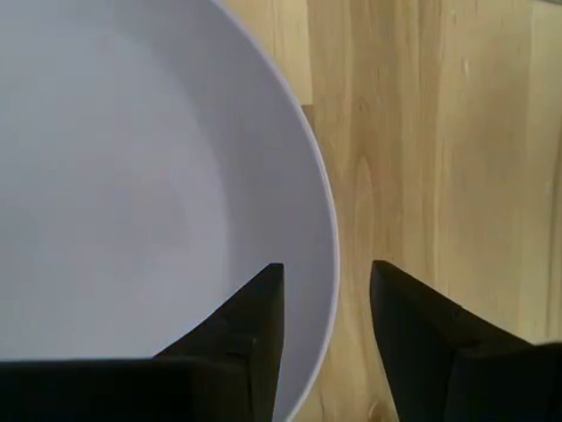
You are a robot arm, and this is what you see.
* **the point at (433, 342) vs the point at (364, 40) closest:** the point at (433, 342)
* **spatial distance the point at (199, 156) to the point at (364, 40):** 8.5 cm
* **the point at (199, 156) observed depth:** 16.9 cm
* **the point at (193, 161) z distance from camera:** 16.9 cm
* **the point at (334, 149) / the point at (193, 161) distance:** 6.2 cm
